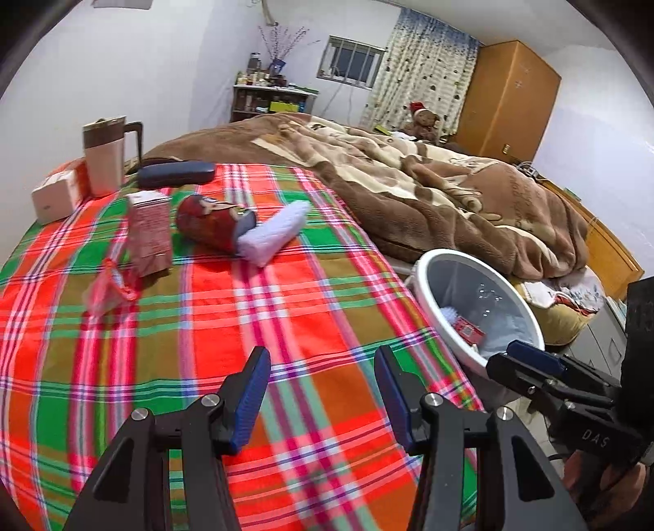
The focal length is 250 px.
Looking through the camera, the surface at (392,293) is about 270 mm away.
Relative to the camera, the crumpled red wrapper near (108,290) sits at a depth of 154 mm.
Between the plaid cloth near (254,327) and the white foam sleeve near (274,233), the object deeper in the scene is the white foam sleeve.
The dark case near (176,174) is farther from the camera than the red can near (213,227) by 112 mm.
